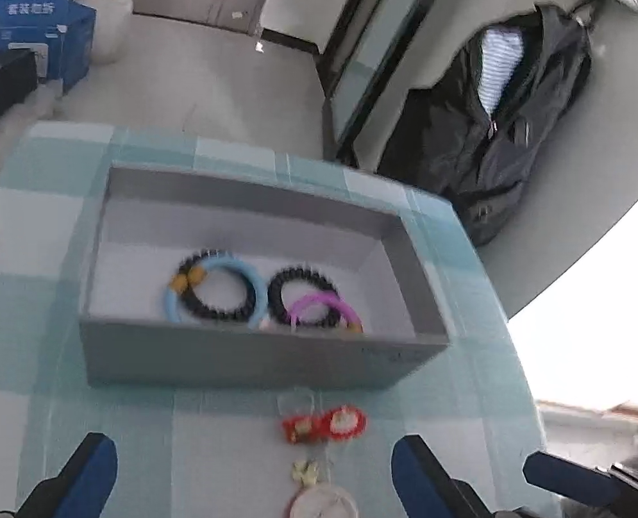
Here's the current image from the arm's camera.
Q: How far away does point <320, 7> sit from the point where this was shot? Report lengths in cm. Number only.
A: 201.5
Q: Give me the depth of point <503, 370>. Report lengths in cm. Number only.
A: 30.4
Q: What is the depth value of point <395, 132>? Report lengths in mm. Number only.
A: 681
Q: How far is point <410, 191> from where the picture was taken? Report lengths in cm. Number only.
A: 42.5
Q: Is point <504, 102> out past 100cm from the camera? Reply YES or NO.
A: NO
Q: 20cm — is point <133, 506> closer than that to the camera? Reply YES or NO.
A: YES
